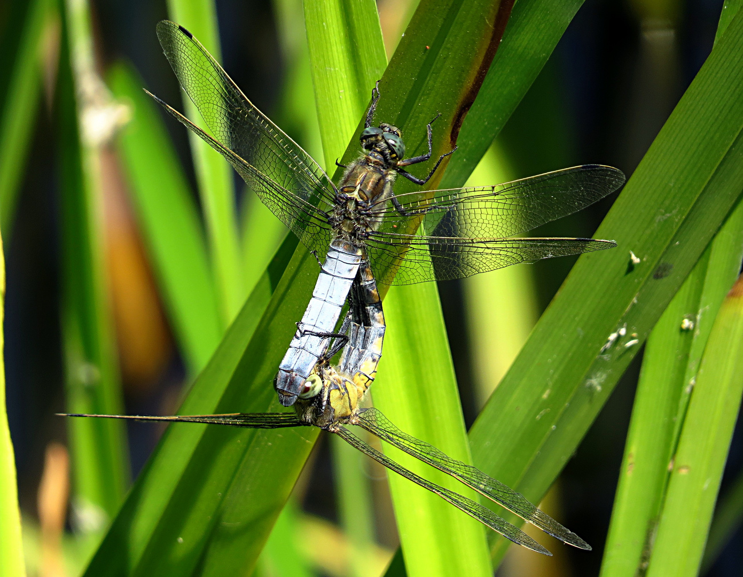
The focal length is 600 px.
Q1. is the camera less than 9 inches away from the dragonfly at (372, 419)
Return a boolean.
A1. True

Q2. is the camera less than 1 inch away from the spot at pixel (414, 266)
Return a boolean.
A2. False

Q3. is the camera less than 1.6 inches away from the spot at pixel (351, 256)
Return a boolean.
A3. False

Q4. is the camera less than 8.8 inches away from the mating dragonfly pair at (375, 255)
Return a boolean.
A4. True

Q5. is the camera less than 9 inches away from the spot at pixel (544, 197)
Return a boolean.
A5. True

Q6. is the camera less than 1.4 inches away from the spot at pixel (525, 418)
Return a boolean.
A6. False

